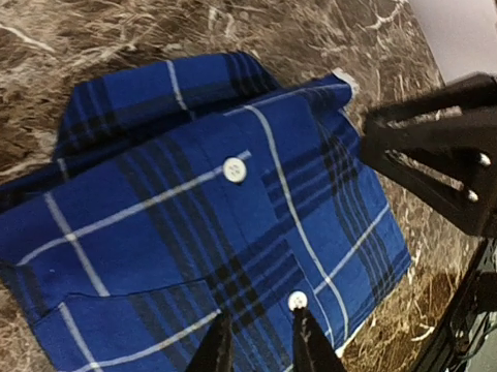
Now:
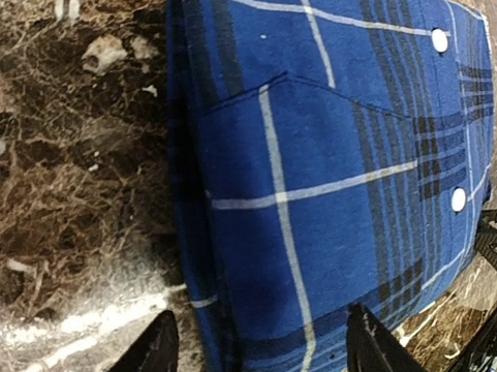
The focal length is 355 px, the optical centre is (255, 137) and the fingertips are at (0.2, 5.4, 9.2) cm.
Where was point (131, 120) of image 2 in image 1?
[0, 287]
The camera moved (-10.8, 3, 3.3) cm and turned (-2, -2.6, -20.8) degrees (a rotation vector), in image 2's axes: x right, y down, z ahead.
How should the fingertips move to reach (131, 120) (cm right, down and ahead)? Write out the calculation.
In image 1: (0, 287)
Lens distortion: too large to triangulate
Depth ≈ 12.4 cm
Right of the camera ≈ -4.5 cm
Down from the camera ≈ -0.6 cm
Offset = (right, down, depth) - fingertips = (-4.5, -0.6, 12.4) - (0.2, 5.4, 9.2) = (-4.7, -6.0, 3.2) cm
Between the fingers? no
